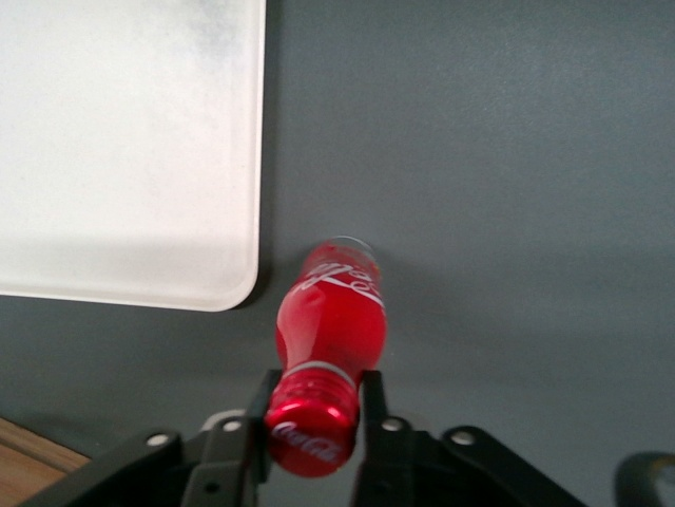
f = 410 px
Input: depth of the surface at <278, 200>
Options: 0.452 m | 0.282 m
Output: 0.282 m
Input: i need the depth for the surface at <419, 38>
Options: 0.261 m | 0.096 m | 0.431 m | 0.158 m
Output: 0.261 m
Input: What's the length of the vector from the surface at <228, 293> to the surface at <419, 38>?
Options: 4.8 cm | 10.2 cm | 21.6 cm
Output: 21.6 cm
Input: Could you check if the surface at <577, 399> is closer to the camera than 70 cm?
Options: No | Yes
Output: Yes
